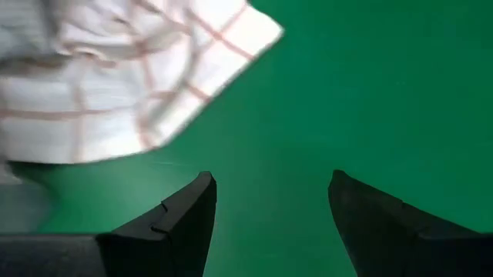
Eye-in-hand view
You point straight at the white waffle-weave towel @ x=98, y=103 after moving thirteen centimetres left and two centimetres up.
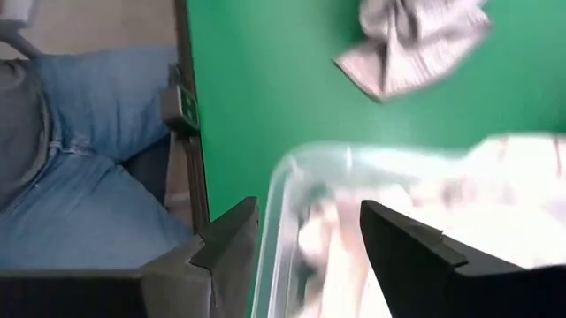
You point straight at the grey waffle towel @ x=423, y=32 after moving seventeen centimetres right and eight centimetres up.
